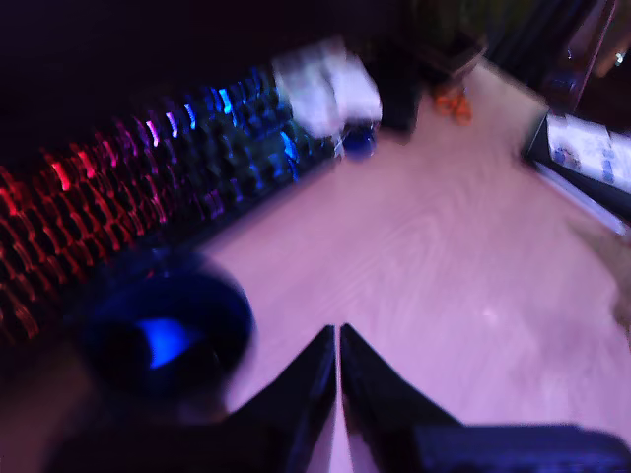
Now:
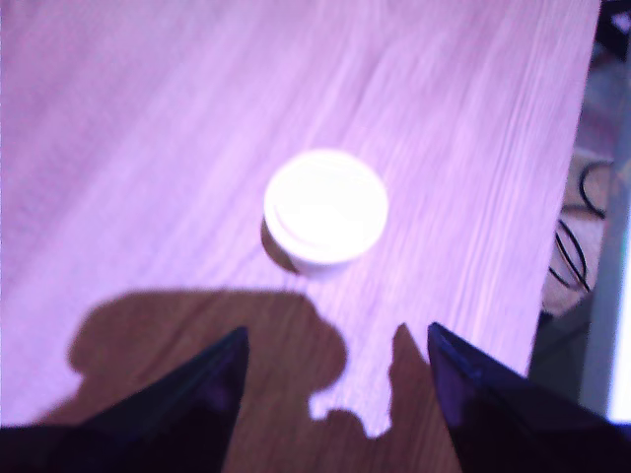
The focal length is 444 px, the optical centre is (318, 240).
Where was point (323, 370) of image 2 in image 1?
out of view
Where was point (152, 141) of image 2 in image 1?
out of view
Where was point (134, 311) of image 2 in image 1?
out of view
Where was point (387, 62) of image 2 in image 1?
out of view
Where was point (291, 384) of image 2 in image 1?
out of view
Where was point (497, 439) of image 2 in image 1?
on the gripper
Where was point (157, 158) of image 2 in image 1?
out of view
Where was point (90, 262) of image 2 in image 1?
out of view
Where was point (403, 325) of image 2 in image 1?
out of view
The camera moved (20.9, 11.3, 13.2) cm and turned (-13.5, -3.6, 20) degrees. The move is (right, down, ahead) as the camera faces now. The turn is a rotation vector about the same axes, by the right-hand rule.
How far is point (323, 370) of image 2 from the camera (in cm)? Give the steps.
Match in image 1: out of view, so can't triangulate
Depth by eye ≈ 15.2 cm
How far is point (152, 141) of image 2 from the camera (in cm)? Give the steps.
Match in image 1: out of view, so can't triangulate
Depth by eye ≈ 18.7 cm
